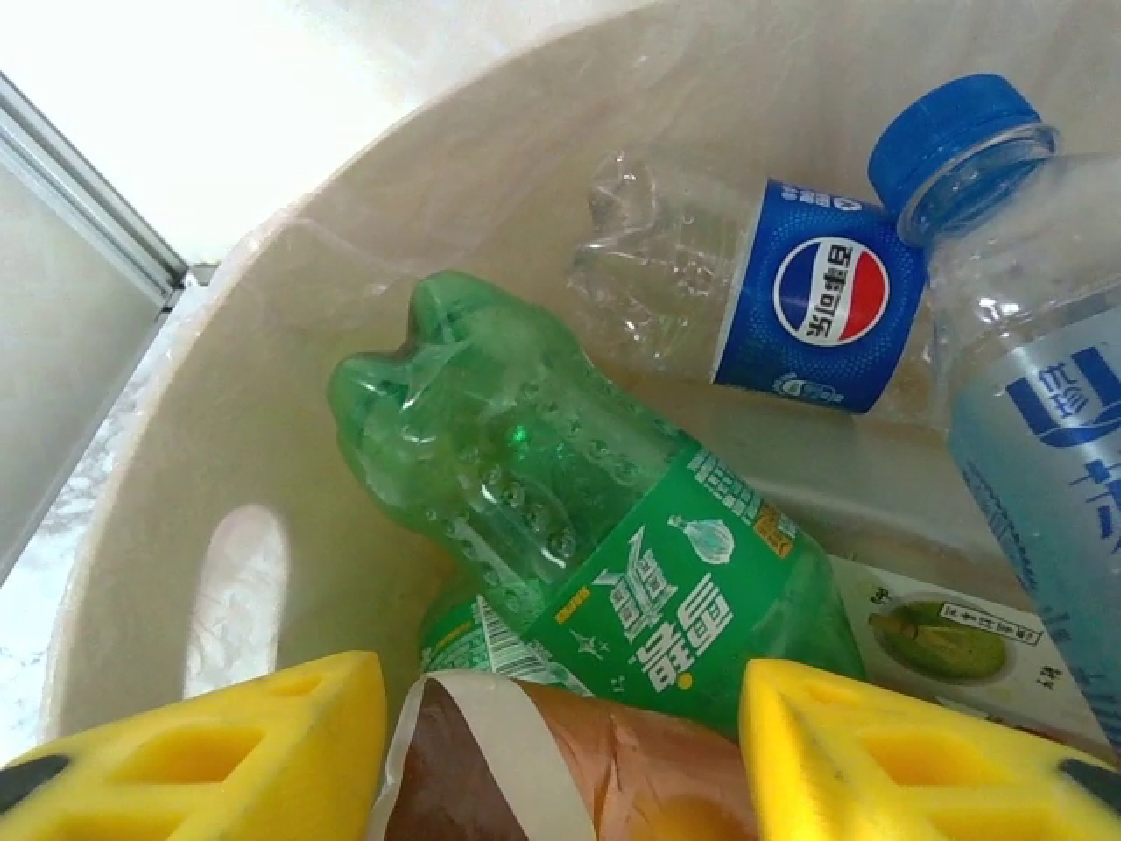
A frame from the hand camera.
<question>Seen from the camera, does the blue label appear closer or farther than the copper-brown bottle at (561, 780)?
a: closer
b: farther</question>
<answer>b: farther</answer>
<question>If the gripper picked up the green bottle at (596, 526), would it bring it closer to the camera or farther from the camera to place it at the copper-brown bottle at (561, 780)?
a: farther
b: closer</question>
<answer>b: closer</answer>
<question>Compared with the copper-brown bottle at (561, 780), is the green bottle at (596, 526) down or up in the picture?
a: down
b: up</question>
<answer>b: up</answer>
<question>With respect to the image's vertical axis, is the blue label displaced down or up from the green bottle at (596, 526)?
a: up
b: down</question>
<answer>a: up</answer>
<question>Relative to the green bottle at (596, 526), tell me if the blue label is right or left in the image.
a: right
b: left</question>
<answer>a: right</answer>
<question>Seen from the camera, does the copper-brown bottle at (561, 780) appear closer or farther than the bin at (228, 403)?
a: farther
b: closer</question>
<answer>b: closer</answer>
